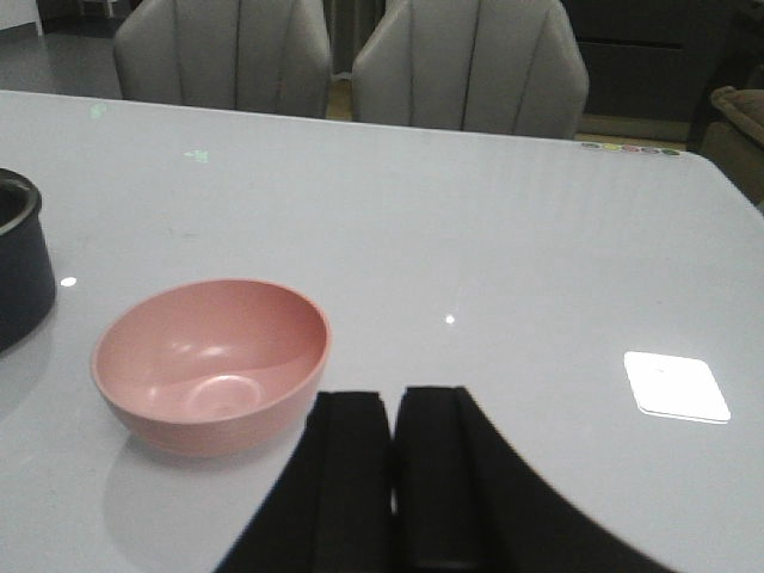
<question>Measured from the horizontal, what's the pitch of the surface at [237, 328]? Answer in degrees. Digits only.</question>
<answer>62</answer>
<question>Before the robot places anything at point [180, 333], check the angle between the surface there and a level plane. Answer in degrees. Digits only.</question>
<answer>71</answer>
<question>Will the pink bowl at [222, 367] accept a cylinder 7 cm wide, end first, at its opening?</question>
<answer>yes</answer>
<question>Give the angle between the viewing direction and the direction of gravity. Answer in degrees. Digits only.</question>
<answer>57</answer>
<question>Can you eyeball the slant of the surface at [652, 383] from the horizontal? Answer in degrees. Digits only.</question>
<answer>0</answer>
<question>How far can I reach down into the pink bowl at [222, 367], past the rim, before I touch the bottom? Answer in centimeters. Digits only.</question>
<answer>5</answer>
